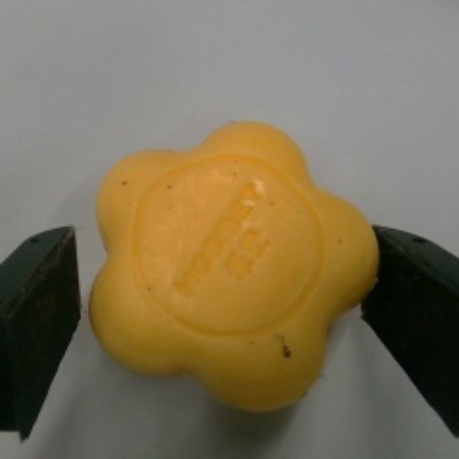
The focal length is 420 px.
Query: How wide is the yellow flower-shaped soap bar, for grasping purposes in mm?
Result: 57 millimeters
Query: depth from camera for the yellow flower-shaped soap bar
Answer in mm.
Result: 83 millimeters
